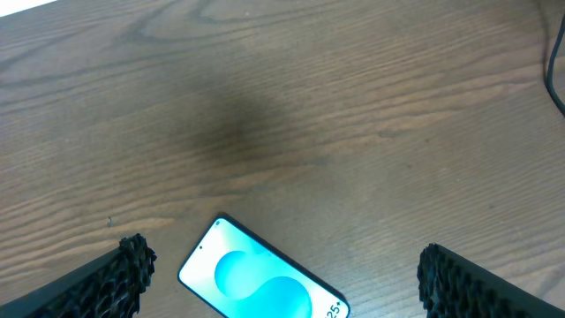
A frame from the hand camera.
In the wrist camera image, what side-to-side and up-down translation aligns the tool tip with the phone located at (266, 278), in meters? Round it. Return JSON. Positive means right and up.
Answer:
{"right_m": -0.02, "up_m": -0.15}
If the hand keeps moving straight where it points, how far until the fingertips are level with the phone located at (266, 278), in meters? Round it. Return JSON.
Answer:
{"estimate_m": 0.13}
